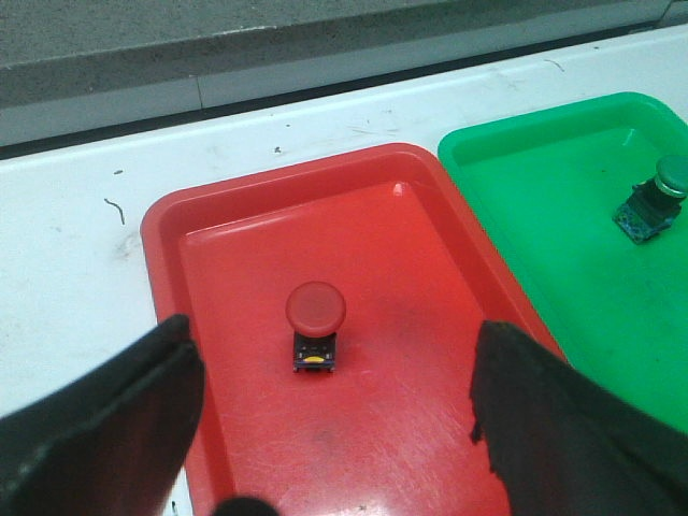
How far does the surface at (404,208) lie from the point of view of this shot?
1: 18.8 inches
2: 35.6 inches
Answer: 1: 18.8 inches
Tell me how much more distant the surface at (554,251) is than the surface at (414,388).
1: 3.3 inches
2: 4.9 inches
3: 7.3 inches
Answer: 1: 3.3 inches
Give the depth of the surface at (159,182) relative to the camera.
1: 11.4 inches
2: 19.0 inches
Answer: 2: 19.0 inches
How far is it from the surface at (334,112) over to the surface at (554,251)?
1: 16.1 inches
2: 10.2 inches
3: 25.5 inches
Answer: 2: 10.2 inches
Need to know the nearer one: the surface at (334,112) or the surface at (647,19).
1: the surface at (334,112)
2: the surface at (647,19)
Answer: 1: the surface at (334,112)
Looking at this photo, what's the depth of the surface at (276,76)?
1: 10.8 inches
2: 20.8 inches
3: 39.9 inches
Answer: 2: 20.8 inches
